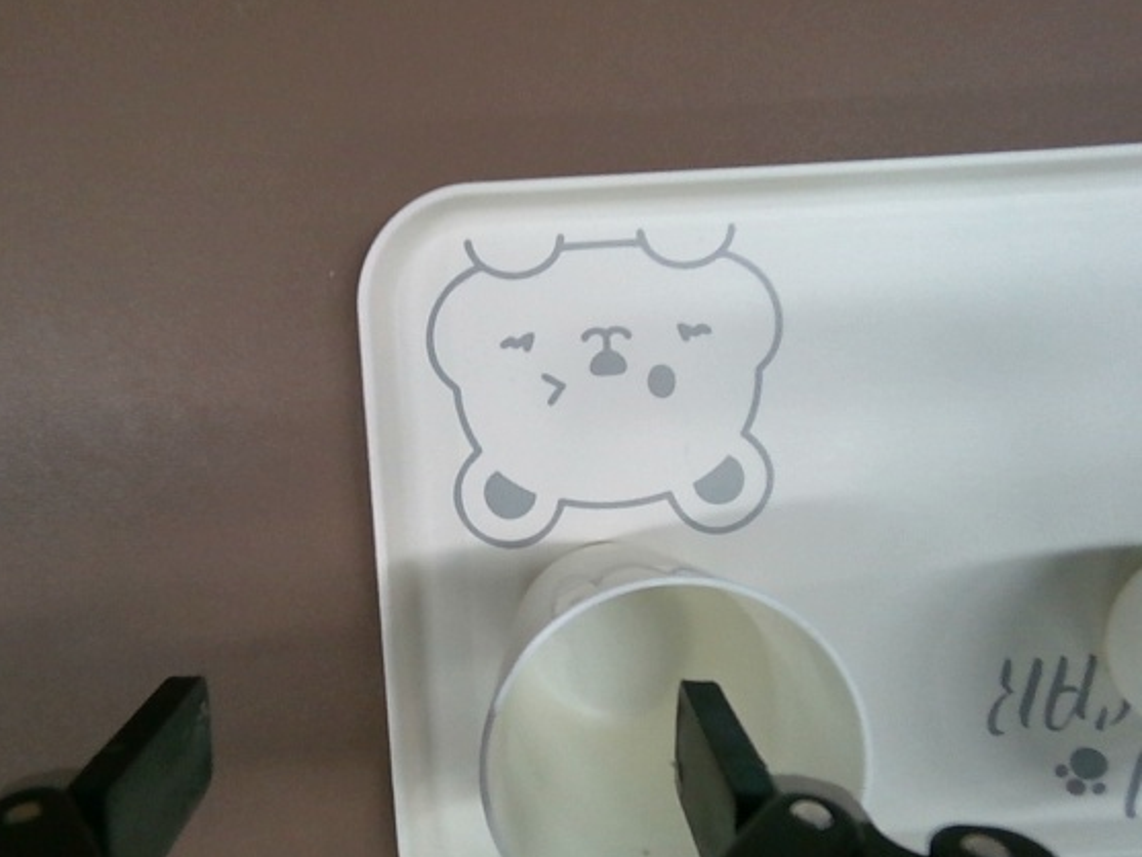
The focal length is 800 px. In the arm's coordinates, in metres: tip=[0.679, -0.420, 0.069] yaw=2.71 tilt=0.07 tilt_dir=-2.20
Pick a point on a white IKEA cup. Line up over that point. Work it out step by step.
White IKEA cup: at (620, 624)
Spot straight below the gripper: (454, 628)
Gap right in the image ≈ 0.049 m
Gap up in the image ≈ 0.001 m
Image right, in the arm's axes = (cos(yaw), sin(yaw)) = (cos(2.71), sin(2.71)) = (-0.908, 0.418)
Image up, in the arm's axes = (-sin(yaw), cos(yaw)) = (-0.418, -0.908)
Move = gap right · image right + gap up · image up = 0.049 · (-0.908, 0.418) + 0.001 · (-0.418, -0.908) = (-0.045, 0.020) m
Goal = tip + move = (0.679, -0.420) + (-0.045, 0.020) = (0.634, -0.400) m
Length of the move = √((-0.045)² + 0.020²) = 0.049 m
Lined up before moving (within 0.02 m)? 0.049 ≥ 0.02, so no
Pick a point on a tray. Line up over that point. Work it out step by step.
Tray: at (843, 388)
Spot straight below the gripper: (454, 628)
Gap right in the image ≈ 0.115 m
Gap up in the image ≈ 0.070 m
Image right, in the arm's axes = (cos(yaw), sin(yaw)) = (cos(2.71), sin(2.71)) = (-0.908, 0.418)
Image up, in the arm's axes = (-sin(yaw), cos(yaw)) = (-0.418, -0.908)
Move = gap right · image right + gap up · image up = 0.115 · (-0.908, 0.418) + 0.070 · (-0.418, -0.908) = (-0.134, -0.015) m
Goal = tip + move = (0.679, -0.420) + (-0.134, -0.015) = (0.545, -0.435) m
Length of the move = √((-0.134)² + (-0.015)²) = 0.135 m
Lined up before moving (within 0.02 m)? 0.135 ≥ 0.02, so no
